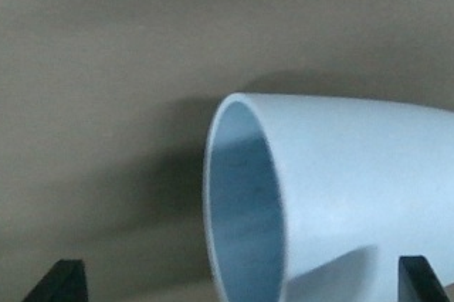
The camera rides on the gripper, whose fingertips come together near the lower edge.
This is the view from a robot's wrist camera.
Determine whether the cup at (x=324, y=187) is within 79mm of the end-effector fingertips.

yes

